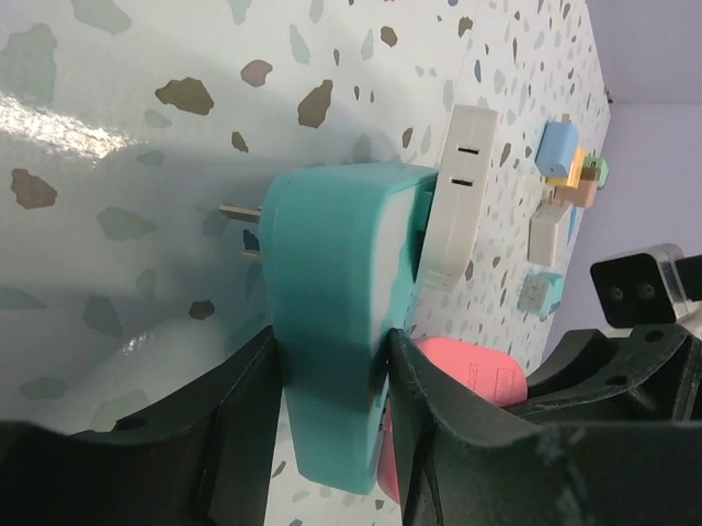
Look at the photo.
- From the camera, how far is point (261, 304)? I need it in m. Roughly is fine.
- 0.18 metres.
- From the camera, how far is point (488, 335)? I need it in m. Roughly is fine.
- 0.44 metres.
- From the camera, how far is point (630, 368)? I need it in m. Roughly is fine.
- 0.18 metres.
